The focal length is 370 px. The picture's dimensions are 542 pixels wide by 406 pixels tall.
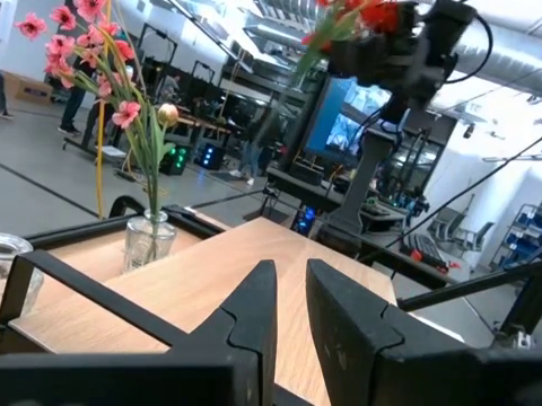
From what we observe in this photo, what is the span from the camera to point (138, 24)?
4.412 metres

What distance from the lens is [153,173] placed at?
478 mm

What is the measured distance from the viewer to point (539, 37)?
363.2 centimetres

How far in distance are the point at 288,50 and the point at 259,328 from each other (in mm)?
5164

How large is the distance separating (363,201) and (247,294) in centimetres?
72.7

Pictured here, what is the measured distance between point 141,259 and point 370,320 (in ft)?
1.573

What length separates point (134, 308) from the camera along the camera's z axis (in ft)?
0.625

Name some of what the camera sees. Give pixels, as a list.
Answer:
- blossoms [356, 17]

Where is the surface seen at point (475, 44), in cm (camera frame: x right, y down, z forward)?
(204.7, -158.8, 373.1)

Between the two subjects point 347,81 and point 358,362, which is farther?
point 347,81

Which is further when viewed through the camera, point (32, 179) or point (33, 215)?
point (32, 179)

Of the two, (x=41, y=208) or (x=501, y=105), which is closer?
(x=41, y=208)

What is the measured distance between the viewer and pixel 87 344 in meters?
0.161

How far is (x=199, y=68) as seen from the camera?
4675 millimetres

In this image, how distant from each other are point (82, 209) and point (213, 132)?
8.269ft

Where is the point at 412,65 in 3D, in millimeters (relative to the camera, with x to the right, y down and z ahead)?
(185, -179, 485)

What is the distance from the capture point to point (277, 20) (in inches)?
183.10

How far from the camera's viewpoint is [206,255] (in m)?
0.307
